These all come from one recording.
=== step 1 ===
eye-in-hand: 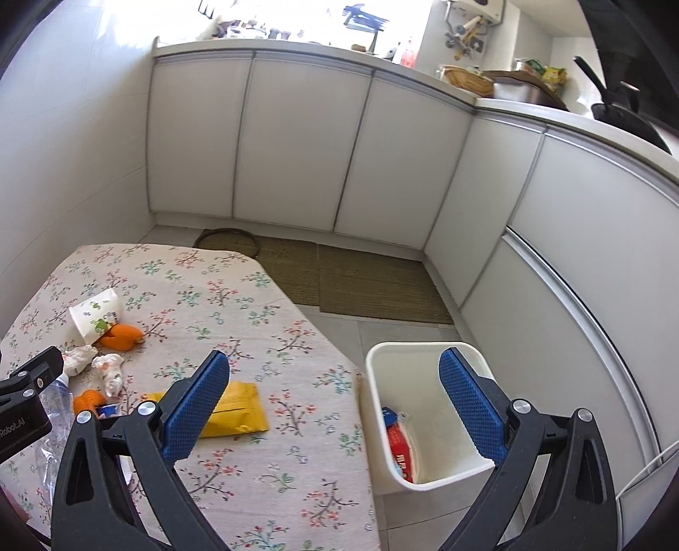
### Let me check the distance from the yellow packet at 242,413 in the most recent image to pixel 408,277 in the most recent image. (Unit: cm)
~91.2 cm.

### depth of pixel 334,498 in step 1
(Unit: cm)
~19.0 cm.

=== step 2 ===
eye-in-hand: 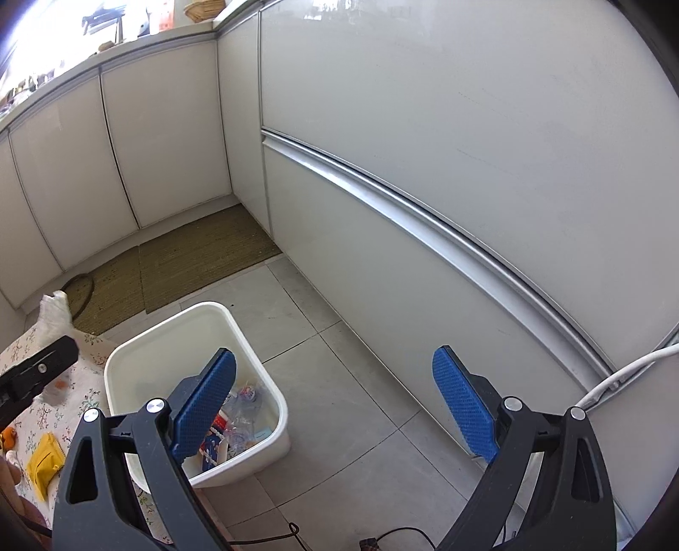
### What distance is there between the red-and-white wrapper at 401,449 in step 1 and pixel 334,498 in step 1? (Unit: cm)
~28.7 cm.

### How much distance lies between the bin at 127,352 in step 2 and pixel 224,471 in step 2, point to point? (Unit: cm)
~22.3 cm.

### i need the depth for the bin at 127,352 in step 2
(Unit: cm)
~28.3 cm.

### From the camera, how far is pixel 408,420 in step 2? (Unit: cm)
~48.1 cm.

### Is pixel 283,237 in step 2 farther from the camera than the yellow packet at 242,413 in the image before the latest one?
Yes.

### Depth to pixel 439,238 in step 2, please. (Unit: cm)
~26.3 cm.

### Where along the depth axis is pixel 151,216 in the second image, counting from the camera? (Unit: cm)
~78.6 cm.

